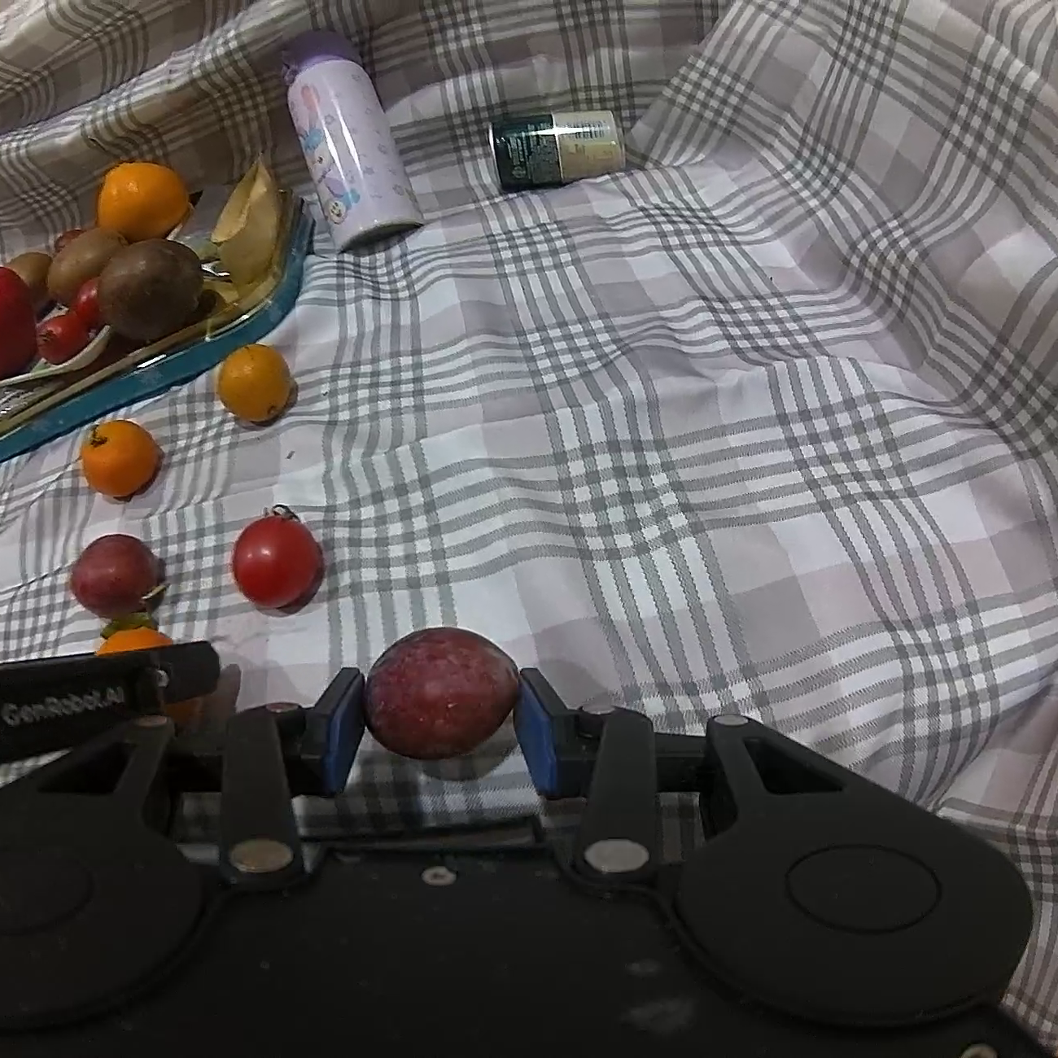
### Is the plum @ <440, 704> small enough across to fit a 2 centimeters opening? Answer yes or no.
no

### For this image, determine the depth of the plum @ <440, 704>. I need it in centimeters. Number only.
13.0

